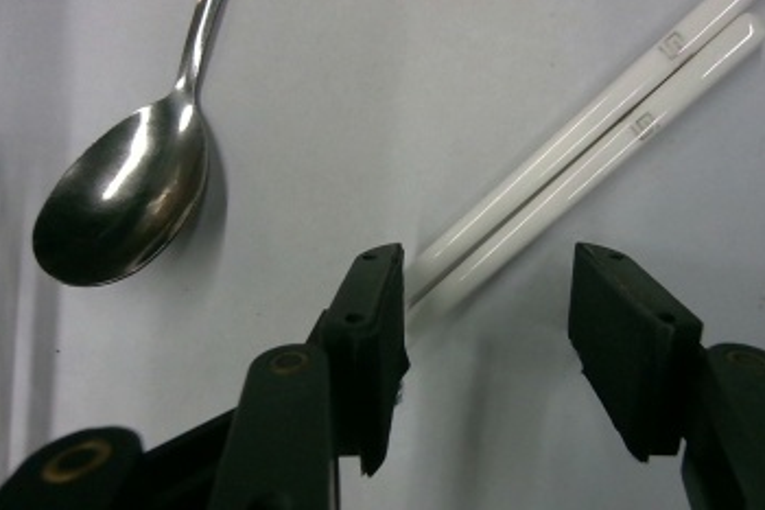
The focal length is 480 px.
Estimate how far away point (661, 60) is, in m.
0.107
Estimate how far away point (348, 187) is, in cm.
11.9
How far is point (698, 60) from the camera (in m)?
0.106
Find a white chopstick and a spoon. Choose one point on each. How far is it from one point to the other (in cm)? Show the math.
White chopstick: pixel (737, 40), depth ~ 10.4 cm
Spoon: pixel (127, 193), depth ~ 10.8 cm
Difference across the image ~ 14.2 cm
Depth difference = 10.8 - 10.4 = 0.4 cm
Straight-line distance = sqrt(difference across the image**2 + depth difference**2) = sqrt(14.2**2 + 0.4**2) = 14.2 cm
